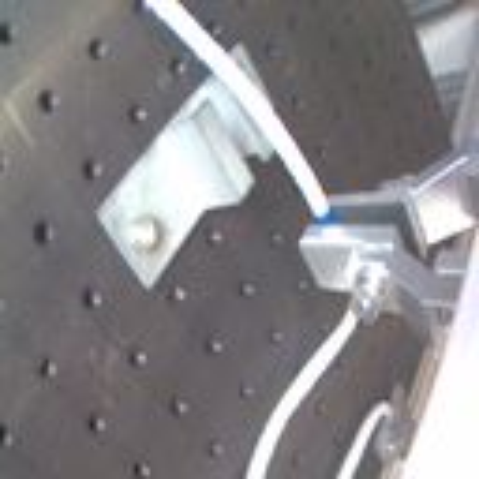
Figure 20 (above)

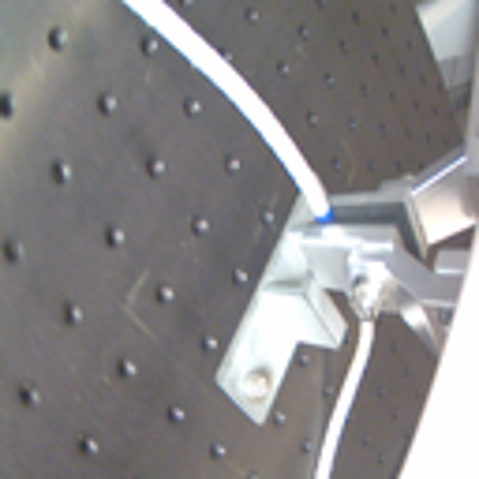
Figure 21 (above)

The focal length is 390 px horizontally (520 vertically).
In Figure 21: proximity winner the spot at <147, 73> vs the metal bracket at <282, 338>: spot at <147, 73>
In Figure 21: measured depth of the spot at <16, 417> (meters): 0.11
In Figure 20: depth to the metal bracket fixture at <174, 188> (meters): 0.17
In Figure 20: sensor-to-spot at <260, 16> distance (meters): 0.20
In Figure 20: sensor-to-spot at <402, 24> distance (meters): 0.30
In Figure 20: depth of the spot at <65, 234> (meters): 0.14
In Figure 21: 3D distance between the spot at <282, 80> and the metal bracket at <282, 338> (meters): 0.09
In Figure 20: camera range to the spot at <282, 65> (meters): 0.21
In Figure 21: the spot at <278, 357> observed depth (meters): 0.18
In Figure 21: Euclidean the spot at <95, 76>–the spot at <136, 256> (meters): 0.05
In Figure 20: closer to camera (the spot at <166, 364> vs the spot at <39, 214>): spot at <39, 214>
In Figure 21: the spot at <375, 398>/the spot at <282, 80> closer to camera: spot at <282, 80>
